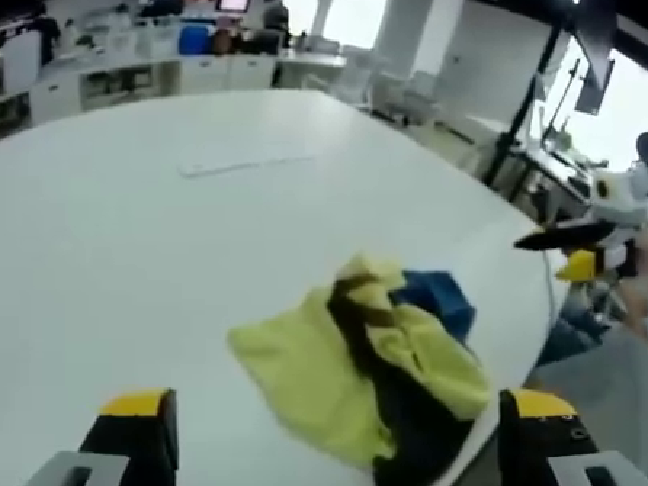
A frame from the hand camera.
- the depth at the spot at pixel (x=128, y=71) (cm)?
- Approx. 313.4cm
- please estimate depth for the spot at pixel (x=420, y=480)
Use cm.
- Approx. 19.3cm
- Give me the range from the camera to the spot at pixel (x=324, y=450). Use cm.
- Approx. 21.2cm
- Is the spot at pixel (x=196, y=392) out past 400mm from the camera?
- Nope
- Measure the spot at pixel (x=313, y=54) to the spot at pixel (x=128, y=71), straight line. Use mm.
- Approx. 2562mm
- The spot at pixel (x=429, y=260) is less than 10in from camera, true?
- Nope
